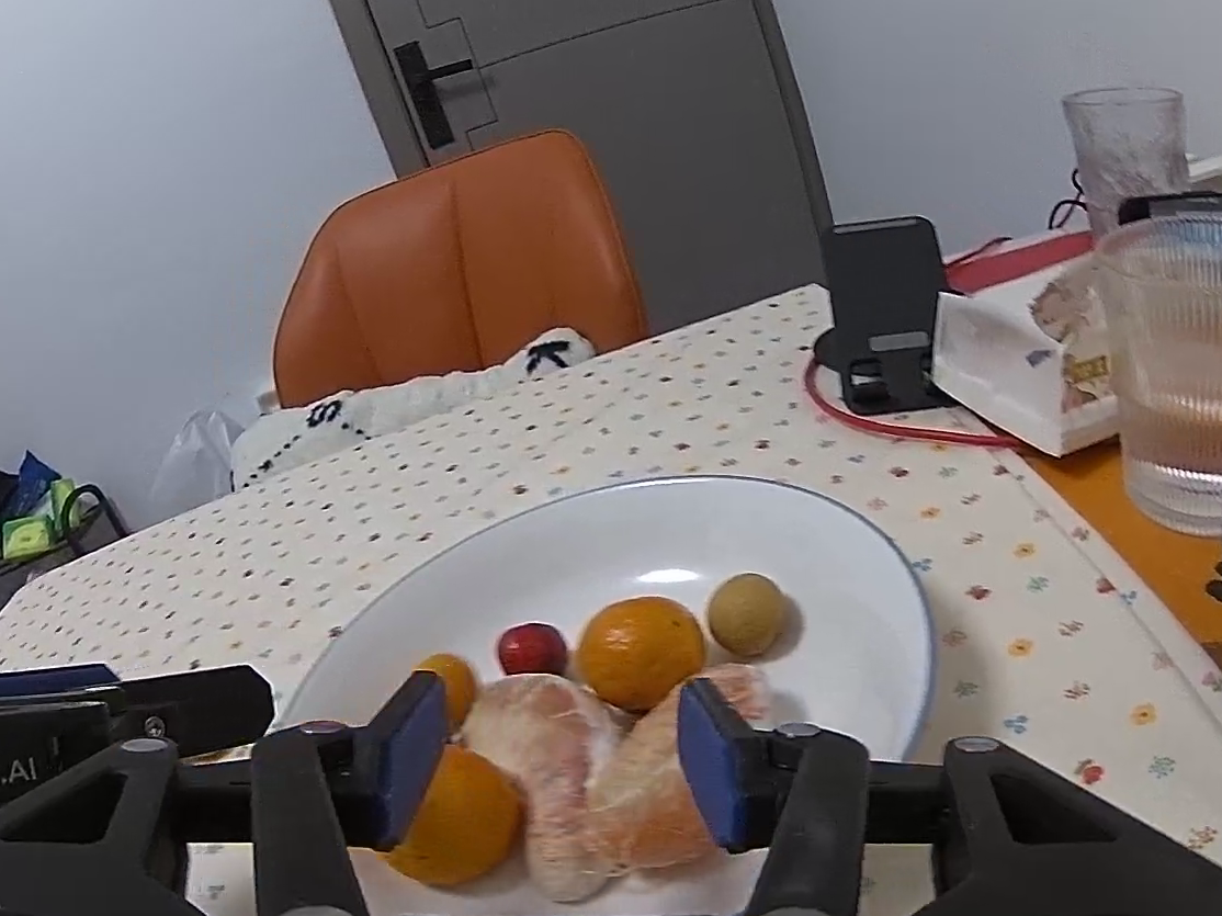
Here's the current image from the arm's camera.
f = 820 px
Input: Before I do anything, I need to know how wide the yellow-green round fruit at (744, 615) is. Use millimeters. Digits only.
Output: 26
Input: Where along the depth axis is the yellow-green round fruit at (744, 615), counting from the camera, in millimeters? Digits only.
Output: 254
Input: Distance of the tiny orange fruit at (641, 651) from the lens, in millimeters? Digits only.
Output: 239
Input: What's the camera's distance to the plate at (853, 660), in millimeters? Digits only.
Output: 227
